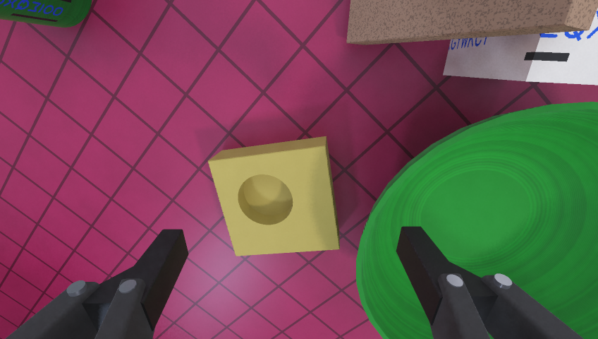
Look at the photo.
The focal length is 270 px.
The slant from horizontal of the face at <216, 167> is 0°.
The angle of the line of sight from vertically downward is 22°.
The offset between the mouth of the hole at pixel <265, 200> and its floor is 1.4 centimetres.
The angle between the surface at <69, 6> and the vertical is 1°.
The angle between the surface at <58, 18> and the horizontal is 89°.
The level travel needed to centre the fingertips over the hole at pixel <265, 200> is 3.7 centimetres.
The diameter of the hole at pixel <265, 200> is 4.0 centimetres.
